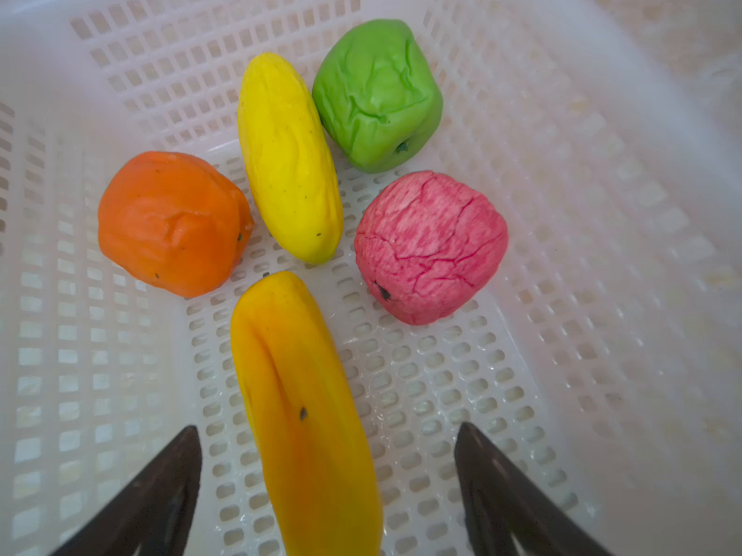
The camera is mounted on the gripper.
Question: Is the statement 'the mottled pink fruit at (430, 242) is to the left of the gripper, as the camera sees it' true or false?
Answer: false

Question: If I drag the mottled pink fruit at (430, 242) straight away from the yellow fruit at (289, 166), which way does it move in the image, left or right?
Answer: right

